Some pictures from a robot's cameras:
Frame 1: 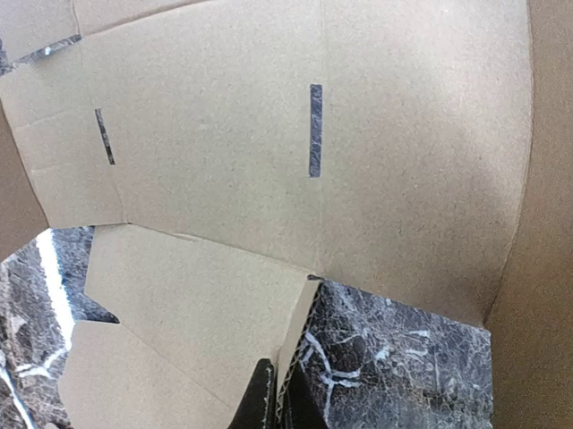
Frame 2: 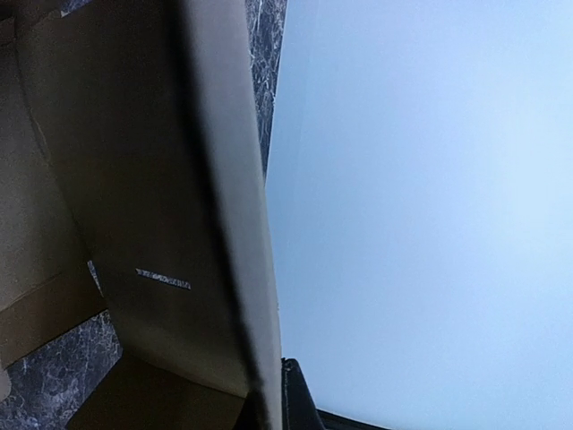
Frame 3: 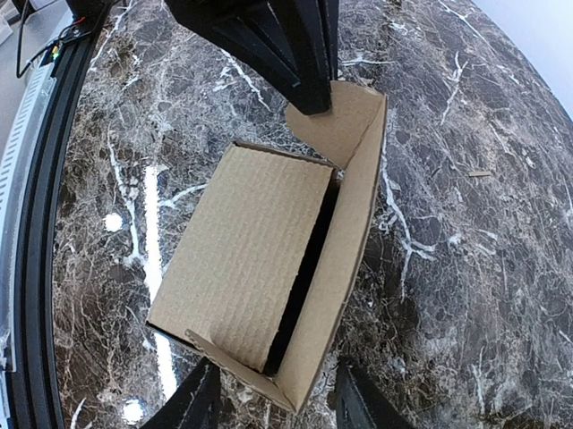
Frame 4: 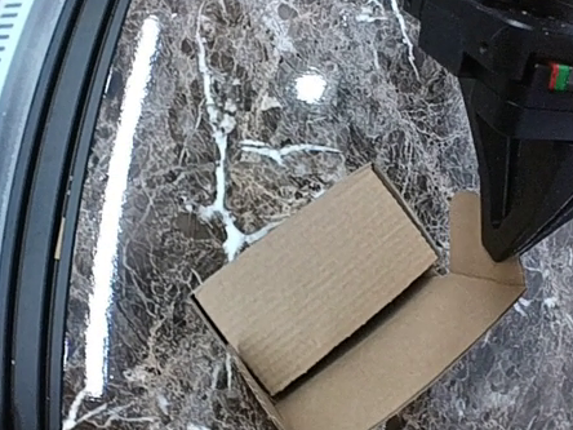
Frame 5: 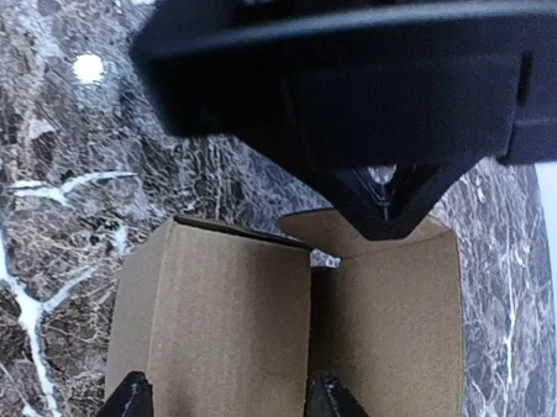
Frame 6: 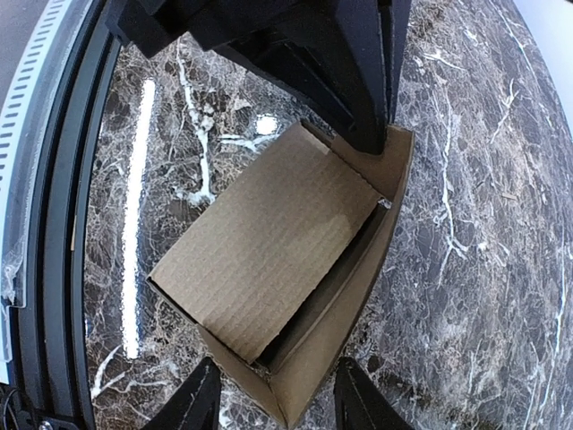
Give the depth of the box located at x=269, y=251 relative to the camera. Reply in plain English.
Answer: That's 13.1 cm.
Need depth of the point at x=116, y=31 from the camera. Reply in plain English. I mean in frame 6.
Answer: I'd estimate 7.3 cm.
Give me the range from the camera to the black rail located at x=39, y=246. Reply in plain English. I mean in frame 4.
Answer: Maybe 28.2 cm.
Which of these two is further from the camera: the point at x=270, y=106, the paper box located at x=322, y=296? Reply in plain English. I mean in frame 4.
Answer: The point at x=270, y=106 is further.
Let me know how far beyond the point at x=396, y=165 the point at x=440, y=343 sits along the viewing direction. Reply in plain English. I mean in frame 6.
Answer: I'd say 12.6 cm.
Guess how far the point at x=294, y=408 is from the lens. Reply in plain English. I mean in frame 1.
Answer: 6.4 cm from the camera.
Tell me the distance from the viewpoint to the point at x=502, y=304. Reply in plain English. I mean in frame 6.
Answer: Estimated at 27.0 cm.
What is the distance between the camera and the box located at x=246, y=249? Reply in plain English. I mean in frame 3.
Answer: The box located at x=246, y=249 sits about 13.5 cm away.
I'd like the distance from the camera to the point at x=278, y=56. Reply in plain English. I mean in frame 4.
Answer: About 32.9 cm from the camera.
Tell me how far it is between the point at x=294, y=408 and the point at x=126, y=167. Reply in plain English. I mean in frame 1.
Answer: That's roughly 13.0 cm.
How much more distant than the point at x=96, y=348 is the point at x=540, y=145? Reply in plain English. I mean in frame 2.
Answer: My estimate is 11.7 cm.
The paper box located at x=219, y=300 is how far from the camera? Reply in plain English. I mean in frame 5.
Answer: Depth: 14.2 cm.
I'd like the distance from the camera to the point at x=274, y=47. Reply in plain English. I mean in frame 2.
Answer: It's 39.5 cm away.
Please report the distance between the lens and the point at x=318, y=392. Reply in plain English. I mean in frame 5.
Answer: The point at x=318, y=392 sits about 9.2 cm away.
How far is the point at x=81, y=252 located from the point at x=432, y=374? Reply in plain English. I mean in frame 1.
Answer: About 30.0 cm, straight-line.
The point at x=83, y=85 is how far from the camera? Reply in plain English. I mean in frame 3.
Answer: The point at x=83, y=85 sits about 34.2 cm away.
